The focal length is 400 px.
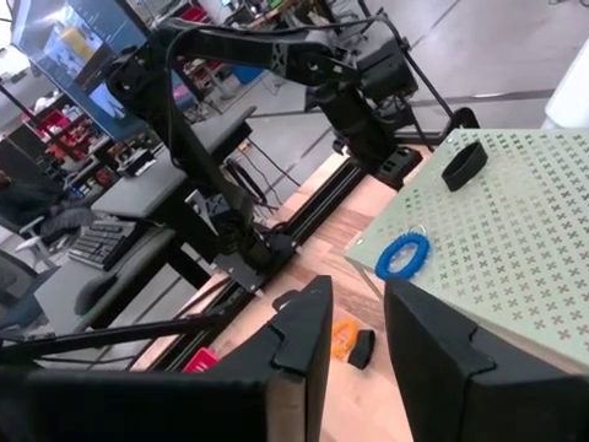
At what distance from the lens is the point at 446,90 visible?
2.79m

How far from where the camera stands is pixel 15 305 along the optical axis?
314.8 centimetres

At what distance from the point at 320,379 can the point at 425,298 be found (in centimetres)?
2.8

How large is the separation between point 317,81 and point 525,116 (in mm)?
1999

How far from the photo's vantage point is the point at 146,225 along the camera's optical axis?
1143mm

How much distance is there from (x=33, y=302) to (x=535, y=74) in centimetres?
363.0

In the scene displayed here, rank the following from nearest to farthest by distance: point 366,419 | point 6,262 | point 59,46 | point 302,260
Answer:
point 366,419, point 302,260, point 59,46, point 6,262

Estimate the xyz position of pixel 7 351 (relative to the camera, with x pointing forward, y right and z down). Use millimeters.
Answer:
(558, -385, 176)

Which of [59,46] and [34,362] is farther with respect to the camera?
[59,46]

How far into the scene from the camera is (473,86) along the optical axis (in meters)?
2.62

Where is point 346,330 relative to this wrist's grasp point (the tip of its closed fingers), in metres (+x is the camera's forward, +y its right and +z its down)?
(0.434, 0.055, 0.131)

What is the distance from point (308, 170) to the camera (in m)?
3.15

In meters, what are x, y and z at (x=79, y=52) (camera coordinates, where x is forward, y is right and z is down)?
(1.088, -0.566, -0.446)

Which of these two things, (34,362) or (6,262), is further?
(6,262)

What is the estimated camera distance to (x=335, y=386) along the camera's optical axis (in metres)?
0.49

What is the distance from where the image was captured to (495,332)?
0.933ft

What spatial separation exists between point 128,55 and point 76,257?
0.98 meters

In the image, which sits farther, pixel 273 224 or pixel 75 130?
pixel 75 130

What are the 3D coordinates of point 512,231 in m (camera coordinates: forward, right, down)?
(0.323, 0.183, 0.009)

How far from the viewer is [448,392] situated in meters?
0.06

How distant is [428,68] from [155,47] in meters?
3.18

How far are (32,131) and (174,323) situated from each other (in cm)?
461.3

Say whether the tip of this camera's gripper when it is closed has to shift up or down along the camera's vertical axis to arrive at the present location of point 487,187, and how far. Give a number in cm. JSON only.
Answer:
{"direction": "up", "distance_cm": 5.2}

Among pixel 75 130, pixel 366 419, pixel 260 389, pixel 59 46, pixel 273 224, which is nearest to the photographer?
pixel 260 389

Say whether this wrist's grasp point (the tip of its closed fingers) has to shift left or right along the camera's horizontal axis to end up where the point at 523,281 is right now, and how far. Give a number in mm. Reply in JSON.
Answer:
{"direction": "right", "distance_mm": 152}

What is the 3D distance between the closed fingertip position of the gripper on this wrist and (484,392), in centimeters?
5.7

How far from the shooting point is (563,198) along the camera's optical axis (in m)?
0.32
